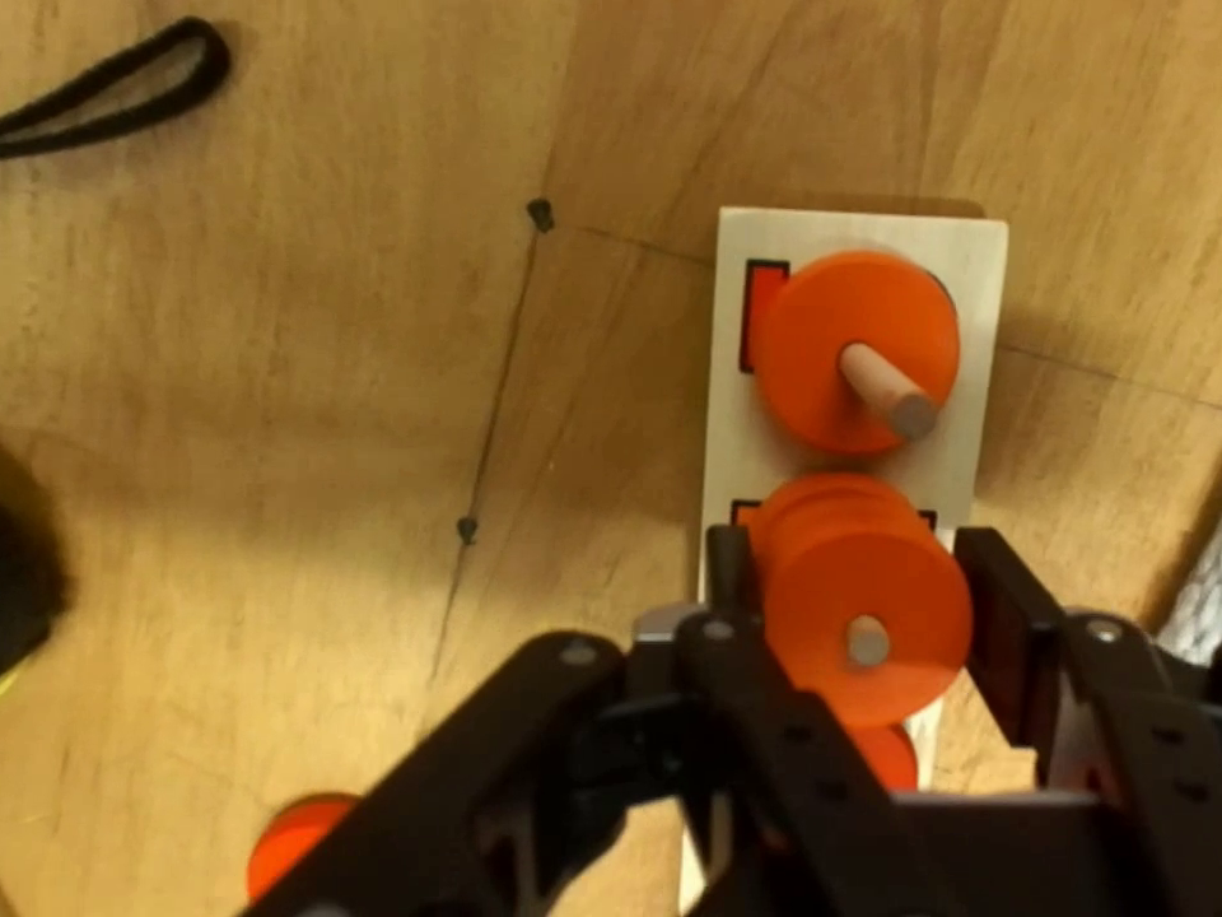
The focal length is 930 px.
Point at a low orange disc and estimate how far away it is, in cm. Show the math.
Location: (862, 297)
Edges: (777, 420), (936, 280)
Size in pixels = sqrt((936 - 777)**2 + (420 - 280)**2) = 212 px
Actual size ~ 3.7 cm
Depth = focal length * actual size / size in pixels = 930 * 3.7 / 212 = 16.2 cm
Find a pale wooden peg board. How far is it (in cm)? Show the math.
Location: (957, 246)
Edges: (710, 370), (987, 386)
Size in pixels = sqrt((987 - 710)**2 + (386 - 370)**2) = 277 px
Actual size ~ 5.5 cm
Depth = focal length * actual size / size in pixels = 930 * 5.5 / 277 = 18.5 cm
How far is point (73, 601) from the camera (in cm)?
20.3
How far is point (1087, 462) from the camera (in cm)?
19.7
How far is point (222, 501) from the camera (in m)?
0.197
